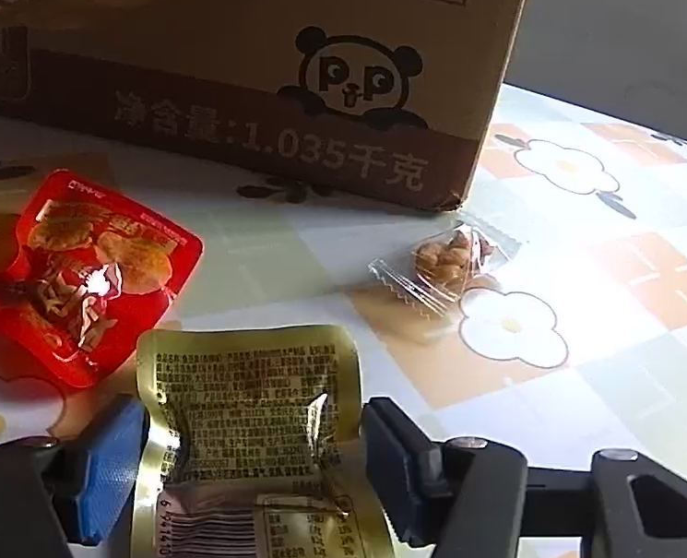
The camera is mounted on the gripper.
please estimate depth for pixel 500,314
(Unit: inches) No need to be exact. roughly 9 inches
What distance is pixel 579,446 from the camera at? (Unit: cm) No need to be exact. roughly 19 centimeters
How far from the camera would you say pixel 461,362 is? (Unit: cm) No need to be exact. roughly 21 centimeters
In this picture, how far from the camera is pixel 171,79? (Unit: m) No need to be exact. roughly 0.26 meters
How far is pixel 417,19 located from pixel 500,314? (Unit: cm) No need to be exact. roughly 11 centimeters
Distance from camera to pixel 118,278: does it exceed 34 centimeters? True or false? false
